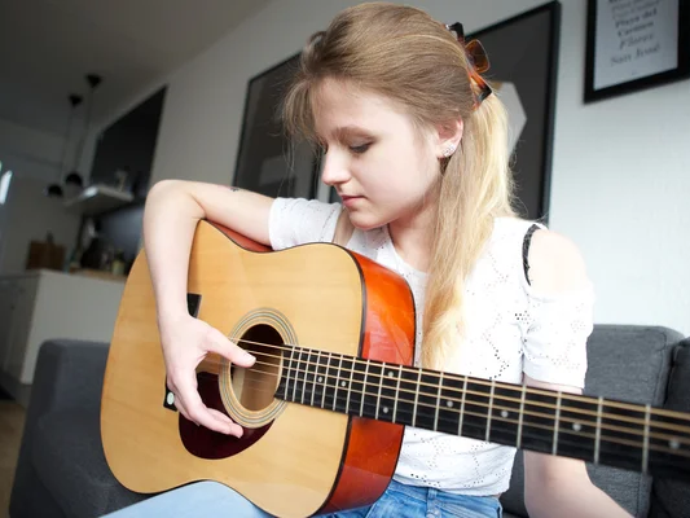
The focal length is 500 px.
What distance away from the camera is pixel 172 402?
922mm

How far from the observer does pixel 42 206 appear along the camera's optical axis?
15.9 ft

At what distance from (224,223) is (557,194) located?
942 mm

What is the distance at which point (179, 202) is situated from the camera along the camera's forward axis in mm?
1064

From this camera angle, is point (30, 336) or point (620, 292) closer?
point (620, 292)

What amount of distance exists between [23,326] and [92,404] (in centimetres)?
225

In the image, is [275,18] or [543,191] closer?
[543,191]

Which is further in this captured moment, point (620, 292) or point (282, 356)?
point (620, 292)

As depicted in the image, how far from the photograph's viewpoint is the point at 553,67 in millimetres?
1503

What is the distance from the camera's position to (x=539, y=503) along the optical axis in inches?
26.8

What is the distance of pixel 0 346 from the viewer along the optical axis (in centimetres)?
378

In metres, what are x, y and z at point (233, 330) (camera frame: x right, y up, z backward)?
(-0.19, -0.12, -0.86)

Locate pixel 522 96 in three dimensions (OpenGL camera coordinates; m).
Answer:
(0.55, 0.51, -1.56)

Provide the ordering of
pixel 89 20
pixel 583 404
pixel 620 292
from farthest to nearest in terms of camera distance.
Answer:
pixel 89 20 > pixel 620 292 > pixel 583 404

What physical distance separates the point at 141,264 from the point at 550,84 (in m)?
1.25

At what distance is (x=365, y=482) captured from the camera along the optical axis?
641 mm

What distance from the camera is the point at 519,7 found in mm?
1661

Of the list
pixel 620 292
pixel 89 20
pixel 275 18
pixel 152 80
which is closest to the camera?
pixel 620 292

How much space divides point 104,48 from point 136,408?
371 centimetres

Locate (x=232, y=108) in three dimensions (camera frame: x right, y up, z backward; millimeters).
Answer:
(-689, 923, -3087)

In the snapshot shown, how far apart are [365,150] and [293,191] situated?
1699mm

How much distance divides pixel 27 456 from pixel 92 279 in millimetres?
2235

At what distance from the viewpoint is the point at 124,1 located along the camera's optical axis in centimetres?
323
